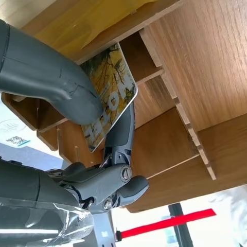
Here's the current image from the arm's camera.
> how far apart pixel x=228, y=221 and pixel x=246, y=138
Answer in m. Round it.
0.74 metres.
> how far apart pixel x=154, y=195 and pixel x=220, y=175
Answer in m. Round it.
0.07 metres.
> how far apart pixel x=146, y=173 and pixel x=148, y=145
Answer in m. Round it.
0.03 metres.
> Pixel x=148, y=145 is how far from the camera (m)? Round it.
0.24 metres.
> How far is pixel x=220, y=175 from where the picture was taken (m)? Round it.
0.23 metres.
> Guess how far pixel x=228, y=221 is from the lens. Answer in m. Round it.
0.84 metres.
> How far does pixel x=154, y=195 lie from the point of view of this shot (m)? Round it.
0.25 metres.
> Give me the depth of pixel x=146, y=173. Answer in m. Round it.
0.23 metres.
